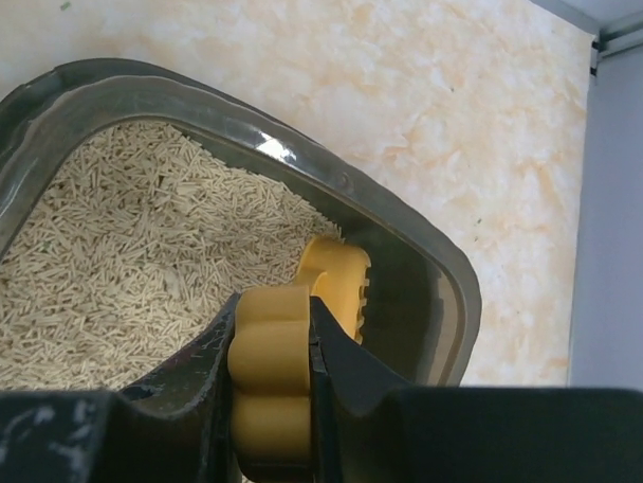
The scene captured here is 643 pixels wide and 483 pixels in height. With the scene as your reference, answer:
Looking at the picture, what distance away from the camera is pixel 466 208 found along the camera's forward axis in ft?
1.283

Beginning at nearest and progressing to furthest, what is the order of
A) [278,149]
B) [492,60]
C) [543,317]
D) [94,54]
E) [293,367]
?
1. [293,367]
2. [278,149]
3. [94,54]
4. [492,60]
5. [543,317]

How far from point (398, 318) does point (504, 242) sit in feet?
0.567

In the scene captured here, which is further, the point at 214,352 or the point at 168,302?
the point at 168,302

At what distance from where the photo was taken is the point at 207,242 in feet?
0.860

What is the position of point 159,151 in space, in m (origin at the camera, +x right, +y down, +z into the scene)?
(-0.086, -0.047, 0.236)

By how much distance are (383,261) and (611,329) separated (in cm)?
35.0

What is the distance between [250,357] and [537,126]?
1.399 ft

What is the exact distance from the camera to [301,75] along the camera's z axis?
311mm

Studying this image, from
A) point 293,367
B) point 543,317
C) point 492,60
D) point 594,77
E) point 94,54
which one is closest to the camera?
point 293,367

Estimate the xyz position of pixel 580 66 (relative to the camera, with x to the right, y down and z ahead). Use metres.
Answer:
(0.260, -0.176, 0.473)

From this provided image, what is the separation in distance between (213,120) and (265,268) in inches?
5.21

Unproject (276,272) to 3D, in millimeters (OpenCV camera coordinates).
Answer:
(-29, 20, 286)

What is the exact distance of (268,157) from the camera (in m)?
0.176

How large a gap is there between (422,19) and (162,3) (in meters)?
0.206

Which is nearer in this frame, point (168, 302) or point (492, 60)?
point (168, 302)

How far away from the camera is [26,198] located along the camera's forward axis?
0.466 ft

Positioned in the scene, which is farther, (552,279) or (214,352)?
(552,279)

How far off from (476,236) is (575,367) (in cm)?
23.6

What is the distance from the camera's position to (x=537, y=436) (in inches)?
1.31

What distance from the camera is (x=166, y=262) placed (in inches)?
9.75

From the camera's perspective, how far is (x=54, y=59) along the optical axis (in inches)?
9.25

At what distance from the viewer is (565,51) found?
461 mm
